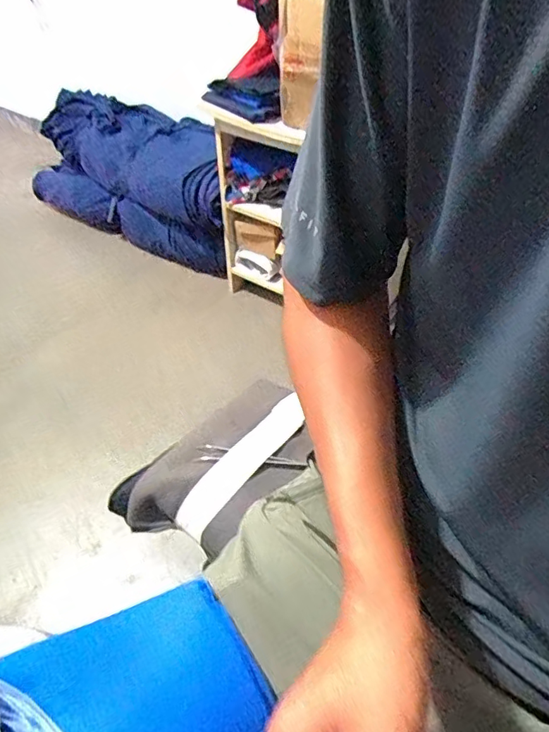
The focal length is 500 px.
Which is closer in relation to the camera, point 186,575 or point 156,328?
point 186,575

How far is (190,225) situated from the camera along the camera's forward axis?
61.03 inches

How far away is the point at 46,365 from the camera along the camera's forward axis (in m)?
1.449

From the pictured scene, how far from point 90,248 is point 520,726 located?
1.758 meters

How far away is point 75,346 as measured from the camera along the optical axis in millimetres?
1514

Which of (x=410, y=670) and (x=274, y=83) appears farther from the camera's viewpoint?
(x=274, y=83)

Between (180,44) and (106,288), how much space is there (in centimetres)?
73.9

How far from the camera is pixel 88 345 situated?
5.019 feet

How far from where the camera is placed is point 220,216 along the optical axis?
1.492 meters

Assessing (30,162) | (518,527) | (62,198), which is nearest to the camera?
(518,527)

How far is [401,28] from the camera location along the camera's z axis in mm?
219

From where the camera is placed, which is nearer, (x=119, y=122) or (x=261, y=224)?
(x=261, y=224)

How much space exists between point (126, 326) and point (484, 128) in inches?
58.44

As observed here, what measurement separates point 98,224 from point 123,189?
8.35 inches

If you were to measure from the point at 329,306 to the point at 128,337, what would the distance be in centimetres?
133.2

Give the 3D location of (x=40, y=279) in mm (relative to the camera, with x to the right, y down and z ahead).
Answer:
(-757, -278, 1628)

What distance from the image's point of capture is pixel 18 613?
0.952m

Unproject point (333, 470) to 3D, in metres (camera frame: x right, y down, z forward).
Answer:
(0.038, 0.067, 0.315)

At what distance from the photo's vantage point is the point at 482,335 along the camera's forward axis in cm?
26.8

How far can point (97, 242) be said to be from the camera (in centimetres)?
177.1

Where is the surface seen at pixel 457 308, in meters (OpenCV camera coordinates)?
(0.104, -0.033, 0.281)

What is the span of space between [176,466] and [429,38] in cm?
49.1

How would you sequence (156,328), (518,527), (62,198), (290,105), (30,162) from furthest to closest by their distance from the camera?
(30,162), (62,198), (156,328), (290,105), (518,527)
